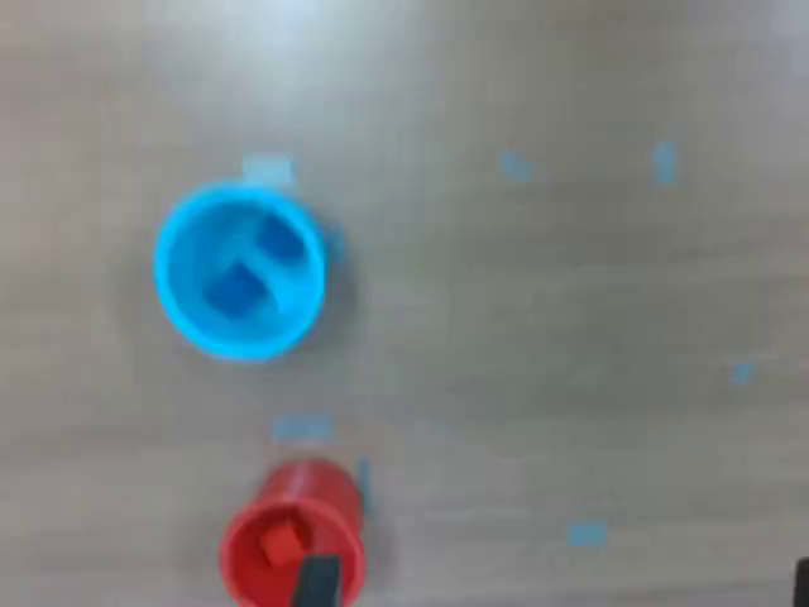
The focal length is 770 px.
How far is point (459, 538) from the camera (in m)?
0.570
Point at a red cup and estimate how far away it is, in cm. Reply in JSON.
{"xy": [262, 562], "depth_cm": 54.4}
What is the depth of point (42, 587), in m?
0.595
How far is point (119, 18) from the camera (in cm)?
47.7
